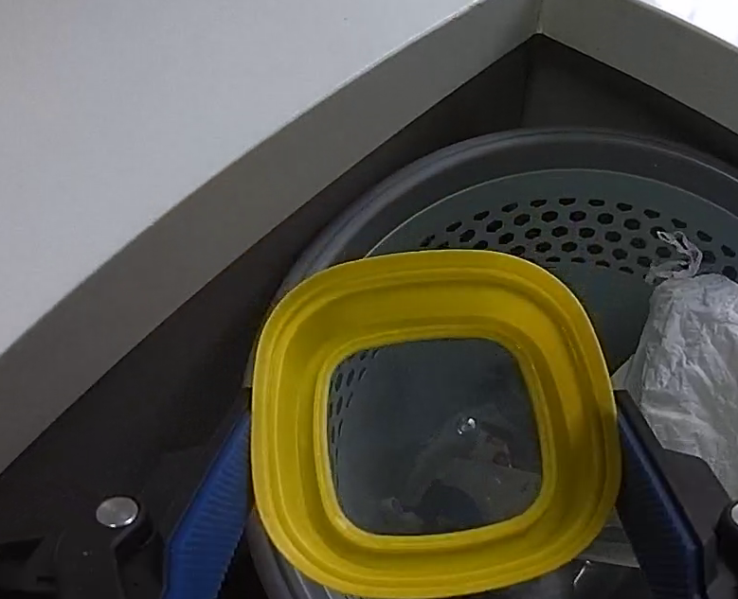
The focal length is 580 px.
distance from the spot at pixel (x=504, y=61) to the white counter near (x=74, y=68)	20 cm.
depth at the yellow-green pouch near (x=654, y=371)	Not found.
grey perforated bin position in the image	(x=587, y=221)
